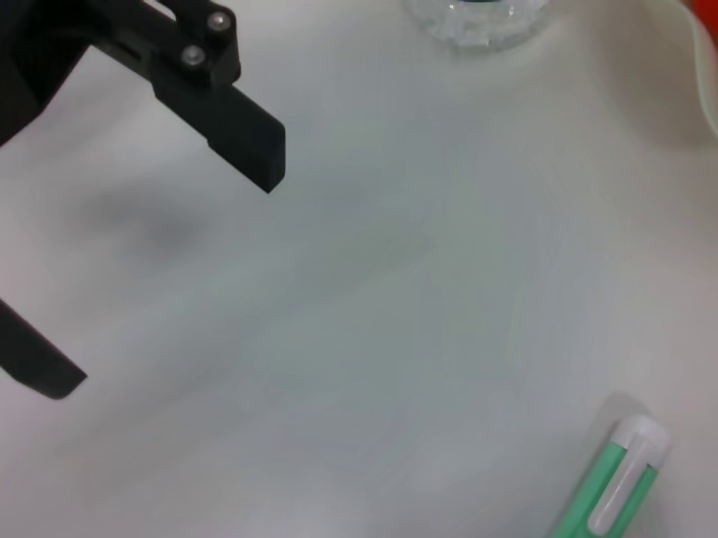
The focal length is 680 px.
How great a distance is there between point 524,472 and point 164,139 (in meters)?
0.174

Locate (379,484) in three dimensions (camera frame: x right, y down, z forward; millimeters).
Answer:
(4, 64, 205)

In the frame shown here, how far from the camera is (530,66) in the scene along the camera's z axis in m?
0.255

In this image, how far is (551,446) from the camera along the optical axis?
0.204 meters

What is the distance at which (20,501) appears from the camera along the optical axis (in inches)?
8.40

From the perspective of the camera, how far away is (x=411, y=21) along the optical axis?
26.8 centimetres

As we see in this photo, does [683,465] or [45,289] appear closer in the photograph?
[683,465]

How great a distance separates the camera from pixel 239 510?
20.6cm

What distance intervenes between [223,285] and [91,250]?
0.169 ft

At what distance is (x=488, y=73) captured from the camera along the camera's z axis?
0.840 ft

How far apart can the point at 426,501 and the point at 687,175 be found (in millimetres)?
139

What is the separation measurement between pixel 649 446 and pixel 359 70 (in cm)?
16.6

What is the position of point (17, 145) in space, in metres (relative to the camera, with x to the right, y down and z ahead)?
(-0.134, -0.048, 0.264)

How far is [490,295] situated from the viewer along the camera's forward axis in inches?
8.82

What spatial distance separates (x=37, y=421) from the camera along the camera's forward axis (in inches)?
8.75

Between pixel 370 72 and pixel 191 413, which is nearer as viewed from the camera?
pixel 191 413

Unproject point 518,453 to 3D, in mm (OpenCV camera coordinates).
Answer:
(46, 55, 205)

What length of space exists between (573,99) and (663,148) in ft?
0.117

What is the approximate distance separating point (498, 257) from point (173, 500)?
5.08 inches

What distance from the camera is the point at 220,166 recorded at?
25.2 cm

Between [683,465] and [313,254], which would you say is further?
[313,254]
